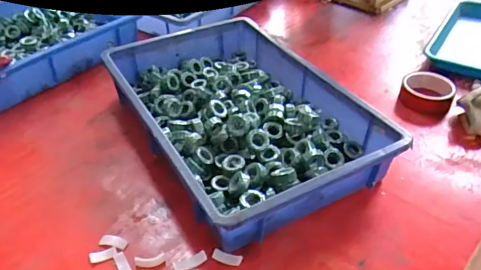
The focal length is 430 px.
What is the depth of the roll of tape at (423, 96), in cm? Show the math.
Edge pixels: (399, 93), (456, 92)
True span ≈ 9.8 cm
Span in the image = √((456 - 399)² + (93 - 92)²) = 57 px
Distance from the camera = focal length · true span / span in the image = 430 · 9.8 / 57 = 73.9 cm
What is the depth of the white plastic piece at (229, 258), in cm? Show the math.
Edge pixels: (212, 253), (241, 262)
True span ≈ 3.5 cm
Span in the image = √((241 - 212)² + (262 - 253)²) = 30 px
Distance from the camera = focal length · true span / span in the image = 430 · 3.5 / 30 = 50.2 cm
